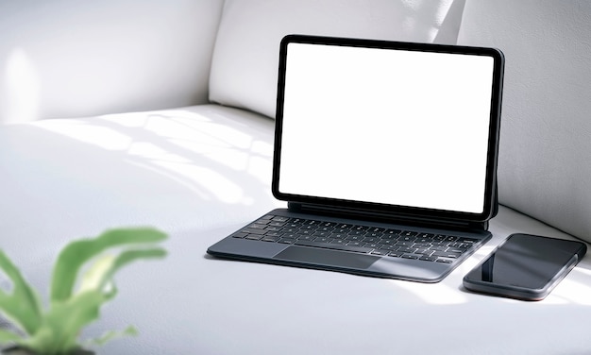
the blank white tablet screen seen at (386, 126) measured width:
0.2 m
